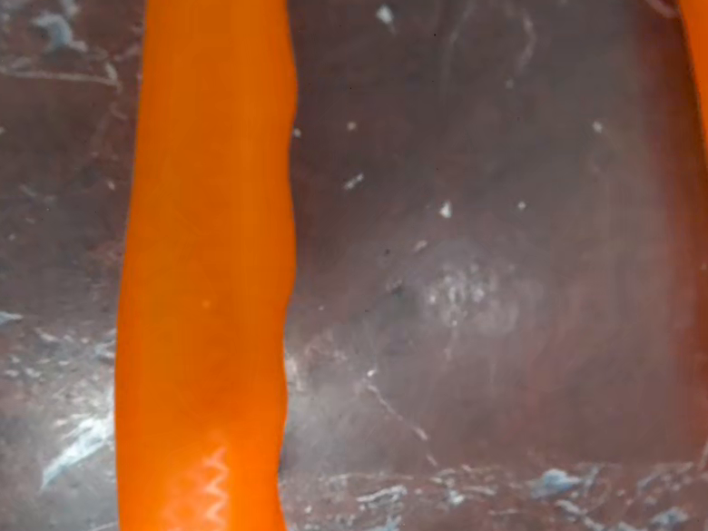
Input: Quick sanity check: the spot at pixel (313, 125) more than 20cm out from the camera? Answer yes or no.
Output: no
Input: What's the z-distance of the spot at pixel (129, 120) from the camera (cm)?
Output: 9.6cm
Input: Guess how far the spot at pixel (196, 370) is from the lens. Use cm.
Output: 8.2cm
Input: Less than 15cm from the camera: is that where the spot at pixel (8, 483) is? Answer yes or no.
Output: yes
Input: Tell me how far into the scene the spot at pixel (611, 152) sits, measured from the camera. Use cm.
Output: 11.6cm
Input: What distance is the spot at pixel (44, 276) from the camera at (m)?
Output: 0.102m
